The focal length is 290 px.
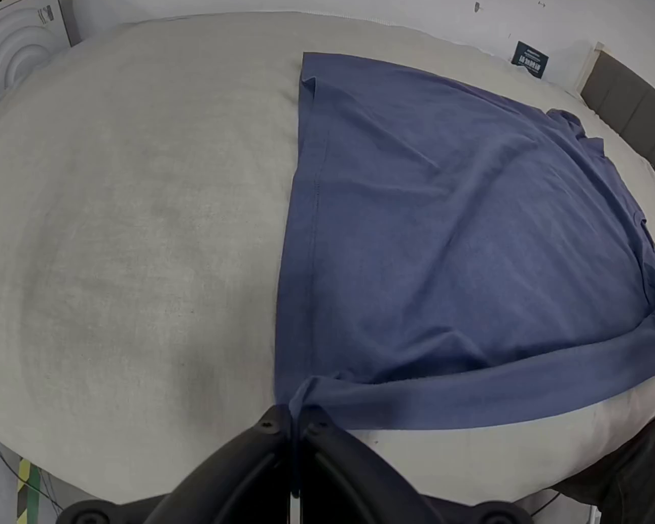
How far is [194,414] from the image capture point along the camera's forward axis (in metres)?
0.124

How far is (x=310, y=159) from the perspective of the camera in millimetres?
224

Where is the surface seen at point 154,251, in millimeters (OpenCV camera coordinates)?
(-111, -9, 164)

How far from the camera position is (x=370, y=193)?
0.214 m

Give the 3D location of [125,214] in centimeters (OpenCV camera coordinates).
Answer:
(-14.6, -3.8, 17.5)

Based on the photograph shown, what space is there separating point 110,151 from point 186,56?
274mm

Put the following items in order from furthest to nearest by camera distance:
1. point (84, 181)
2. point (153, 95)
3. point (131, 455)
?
1. point (153, 95)
2. point (84, 181)
3. point (131, 455)

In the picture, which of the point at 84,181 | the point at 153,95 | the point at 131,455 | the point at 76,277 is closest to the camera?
the point at 131,455

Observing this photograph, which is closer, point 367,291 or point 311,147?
point 367,291

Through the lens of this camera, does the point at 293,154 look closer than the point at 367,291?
No

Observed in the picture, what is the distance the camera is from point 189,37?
1.423 feet

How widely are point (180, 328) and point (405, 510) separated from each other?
0.462 feet

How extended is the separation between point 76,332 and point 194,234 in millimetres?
102

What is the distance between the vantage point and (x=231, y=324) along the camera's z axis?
150 mm

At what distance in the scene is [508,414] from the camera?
0.471 feet

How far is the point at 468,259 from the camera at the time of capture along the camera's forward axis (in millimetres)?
202

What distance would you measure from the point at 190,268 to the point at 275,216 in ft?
0.214

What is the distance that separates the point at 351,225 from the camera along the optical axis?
0.651 ft

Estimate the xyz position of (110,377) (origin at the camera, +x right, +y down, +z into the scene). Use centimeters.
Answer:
(-12.0, 6.4, 12.1)

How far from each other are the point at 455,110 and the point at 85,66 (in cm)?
70.6

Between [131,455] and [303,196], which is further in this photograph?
[303,196]

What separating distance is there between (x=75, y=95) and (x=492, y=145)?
0.587 metres

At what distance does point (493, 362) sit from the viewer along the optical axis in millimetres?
164
